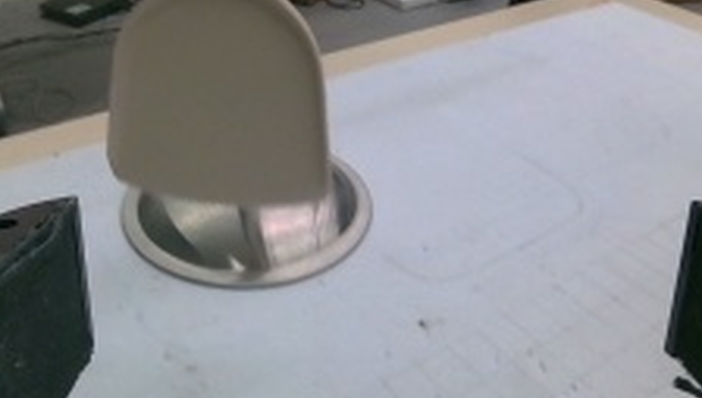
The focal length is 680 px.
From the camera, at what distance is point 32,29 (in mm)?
2163

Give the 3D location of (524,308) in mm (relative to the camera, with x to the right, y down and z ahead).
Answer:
(89, 57, 358)

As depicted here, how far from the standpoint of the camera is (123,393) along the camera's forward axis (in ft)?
0.972

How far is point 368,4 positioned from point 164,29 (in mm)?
2350

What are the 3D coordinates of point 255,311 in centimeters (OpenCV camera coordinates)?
(-4.9, 5.7, 34.3)

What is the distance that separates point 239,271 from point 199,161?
0.108 m

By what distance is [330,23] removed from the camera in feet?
7.693

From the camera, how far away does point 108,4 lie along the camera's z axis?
2.283 meters

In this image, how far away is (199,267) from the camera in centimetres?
36.1

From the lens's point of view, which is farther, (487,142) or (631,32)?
(631,32)

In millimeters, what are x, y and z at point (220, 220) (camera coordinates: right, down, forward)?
(-76, 13, 390)

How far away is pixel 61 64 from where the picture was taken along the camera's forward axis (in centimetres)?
198.3

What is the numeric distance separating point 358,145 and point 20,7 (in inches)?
88.60

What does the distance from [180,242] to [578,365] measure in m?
0.215

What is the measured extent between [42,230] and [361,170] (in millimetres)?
372

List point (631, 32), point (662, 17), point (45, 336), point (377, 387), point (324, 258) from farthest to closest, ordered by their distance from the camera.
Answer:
point (662, 17) → point (631, 32) → point (324, 258) → point (377, 387) → point (45, 336)

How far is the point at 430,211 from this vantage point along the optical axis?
1.382 feet

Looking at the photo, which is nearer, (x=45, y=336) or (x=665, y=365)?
(x=45, y=336)

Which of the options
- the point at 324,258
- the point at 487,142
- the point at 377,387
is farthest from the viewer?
the point at 487,142

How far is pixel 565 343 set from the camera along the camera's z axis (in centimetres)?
33.9

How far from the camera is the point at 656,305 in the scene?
0.366 metres

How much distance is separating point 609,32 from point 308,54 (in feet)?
1.670

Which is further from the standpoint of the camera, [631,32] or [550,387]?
[631,32]
